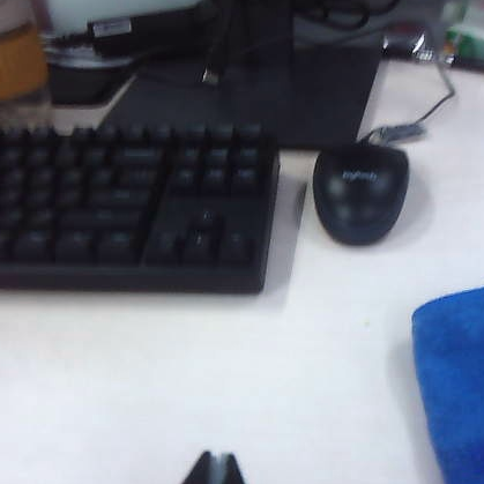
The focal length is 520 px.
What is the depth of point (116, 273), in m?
0.287
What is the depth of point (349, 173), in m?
0.328
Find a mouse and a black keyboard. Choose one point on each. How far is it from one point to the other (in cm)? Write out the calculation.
Mouse: pixel (359, 179), depth: about 32.4 cm
Black keyboard: pixel (109, 208), depth: about 31.6 cm
Offset in the image plane: about 15.3 cm
Depth offset = 32.4 - 31.6 = 0.8 cm
Straight-line distance = sqrt(offset in the image plane^2 + depth offset^2) = sqrt(15.3^2 + 0.8^2) = 15.3 cm
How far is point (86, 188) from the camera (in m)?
0.331
